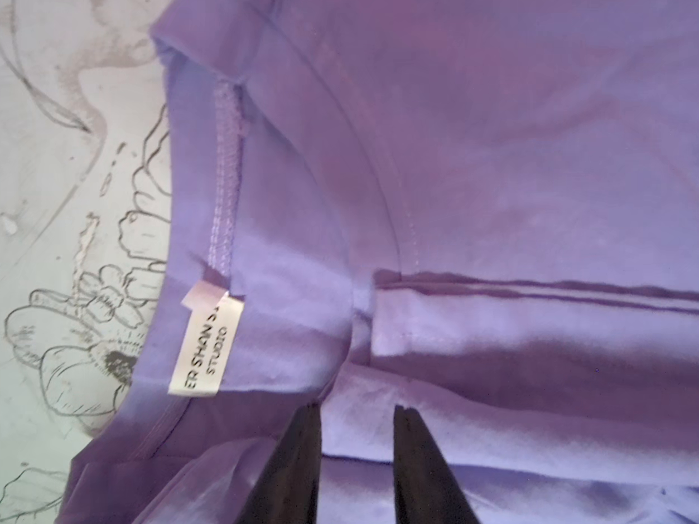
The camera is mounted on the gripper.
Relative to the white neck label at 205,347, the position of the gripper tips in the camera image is lower.
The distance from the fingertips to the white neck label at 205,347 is 70 millimeters.
